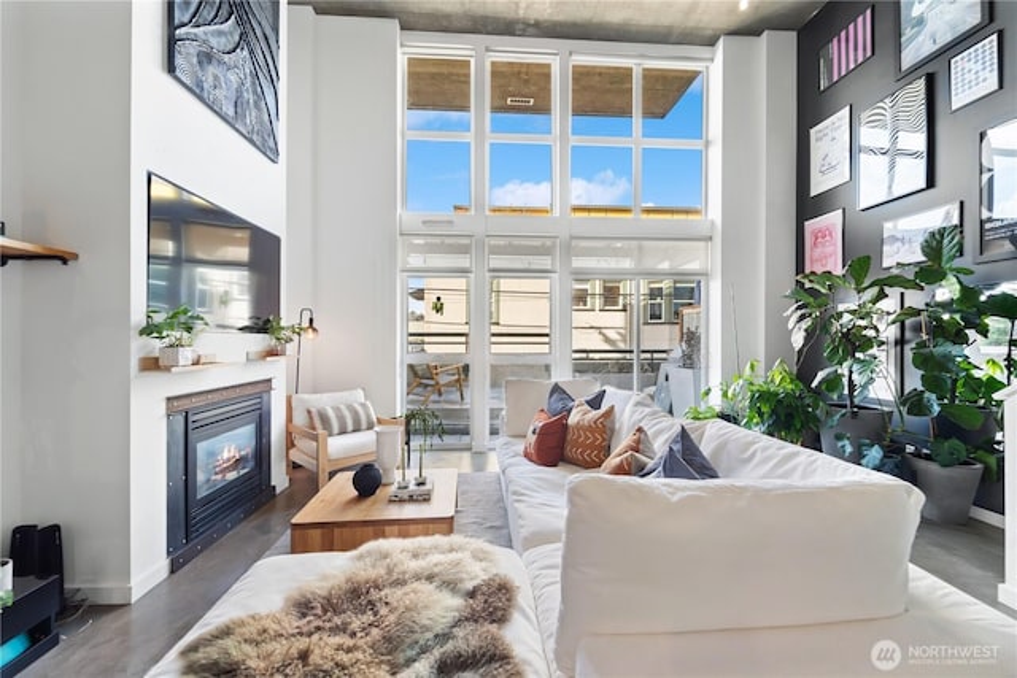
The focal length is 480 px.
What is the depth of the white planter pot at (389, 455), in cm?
283.2
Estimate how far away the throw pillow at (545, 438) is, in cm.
300.4
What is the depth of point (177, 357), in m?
2.336
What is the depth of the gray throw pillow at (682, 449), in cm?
173.5
